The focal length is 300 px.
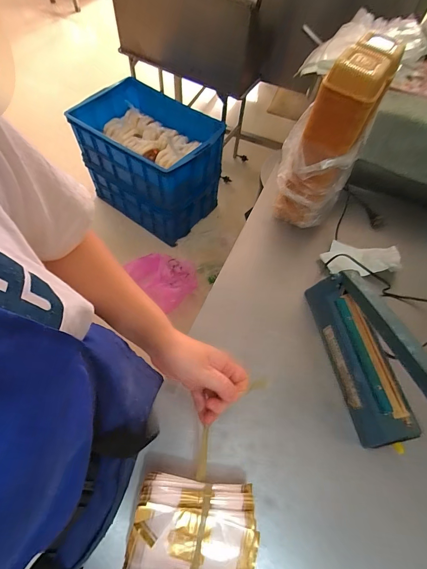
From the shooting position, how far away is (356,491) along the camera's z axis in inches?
18.88

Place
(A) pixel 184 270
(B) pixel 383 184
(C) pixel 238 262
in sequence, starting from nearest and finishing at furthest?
(C) pixel 238 262 < (B) pixel 383 184 < (A) pixel 184 270

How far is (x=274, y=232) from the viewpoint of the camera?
73.8 cm

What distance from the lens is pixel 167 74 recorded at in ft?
5.380

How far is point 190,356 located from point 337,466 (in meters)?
0.350

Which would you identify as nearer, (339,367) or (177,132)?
(339,367)

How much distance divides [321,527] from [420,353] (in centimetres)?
30.0

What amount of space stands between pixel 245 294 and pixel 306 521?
1.331 ft

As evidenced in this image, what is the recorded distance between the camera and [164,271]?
148.8cm

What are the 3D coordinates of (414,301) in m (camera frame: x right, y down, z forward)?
(0.426, 0.037, 0.640)

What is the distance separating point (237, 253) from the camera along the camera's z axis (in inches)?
28.74

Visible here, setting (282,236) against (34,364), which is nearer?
(34,364)

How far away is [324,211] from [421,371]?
0.414 metres

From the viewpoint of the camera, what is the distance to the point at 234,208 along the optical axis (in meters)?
1.775

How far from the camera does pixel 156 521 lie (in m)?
0.372

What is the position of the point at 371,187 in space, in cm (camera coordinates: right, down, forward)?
(43.4, -26.6, 82.8)

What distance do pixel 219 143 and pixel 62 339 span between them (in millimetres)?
1361

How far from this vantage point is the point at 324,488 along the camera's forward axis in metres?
0.481

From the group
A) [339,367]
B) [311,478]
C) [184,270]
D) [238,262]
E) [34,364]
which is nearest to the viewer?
[34,364]

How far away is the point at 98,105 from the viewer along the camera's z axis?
1520 mm

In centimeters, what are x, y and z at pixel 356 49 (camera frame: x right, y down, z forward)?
(22.6, -37.3, 47.8)

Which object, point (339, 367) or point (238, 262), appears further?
point (238, 262)

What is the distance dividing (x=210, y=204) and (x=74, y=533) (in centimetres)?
151.9
